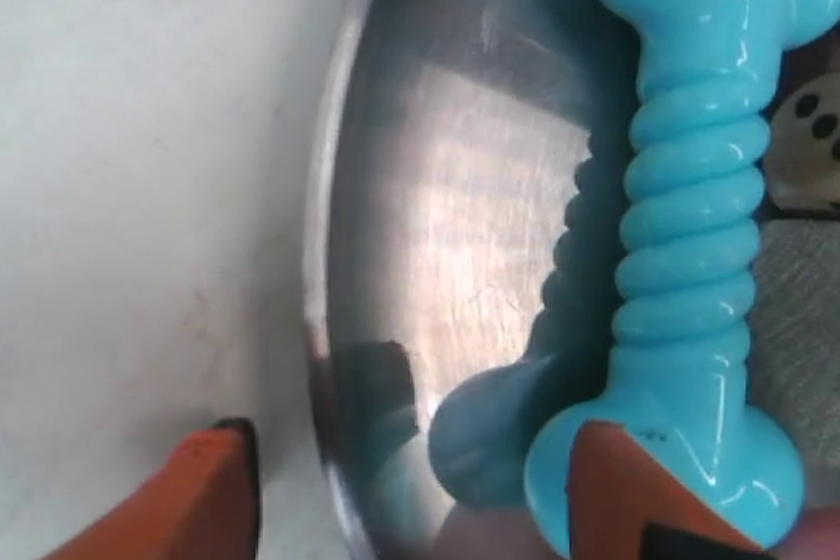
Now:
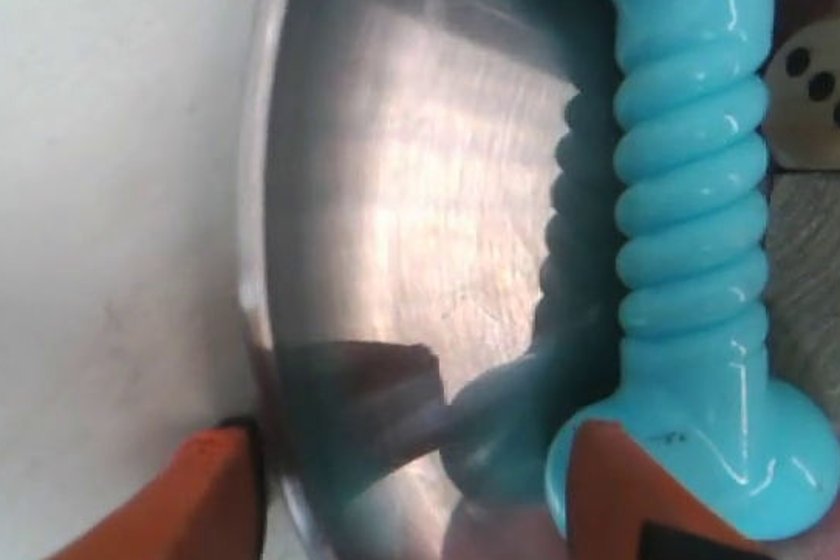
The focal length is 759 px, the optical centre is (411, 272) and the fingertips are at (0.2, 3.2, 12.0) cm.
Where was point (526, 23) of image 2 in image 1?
[561, 56]
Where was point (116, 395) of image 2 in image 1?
[201, 375]
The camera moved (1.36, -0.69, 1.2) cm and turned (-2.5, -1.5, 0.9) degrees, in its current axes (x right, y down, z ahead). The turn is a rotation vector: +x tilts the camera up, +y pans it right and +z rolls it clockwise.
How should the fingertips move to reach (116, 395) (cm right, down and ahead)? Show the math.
Same point in image 1: (201, 375)
Lens distortion: small
Without the rotation = (201, 375) rotated by (2.5, 1.5, -0.9) degrees = (225, 344)
Parallax in x = 225 - 116 = 109 px
Pixels from centre = 225 - 411 = -186 px
Depth = (focal length × move right - pixels from centre × move ahead) / parallax = (759 × 1.36 - (-186) × 1.2) / 109 = (1032.24 - (-223.2)) / 109 = 1255.44 / 109 = 11.5 cm
Right of the camera = (x - centre x) × depth / focal length = (116 - 411) × 11.5 / 759 = -4.5 cm
Down from the camera = (y - centre y) × depth / focal length = (395 - 272) × 11.5 / 759 = 1.9 cm
Offset = (right, down, depth) - fingertips = (-4.5, 1.9, 11.5) - (0.2, 3.2, 12.0) = (-4.7, -1.3, -0.5) cm
Between the fingers? maybe
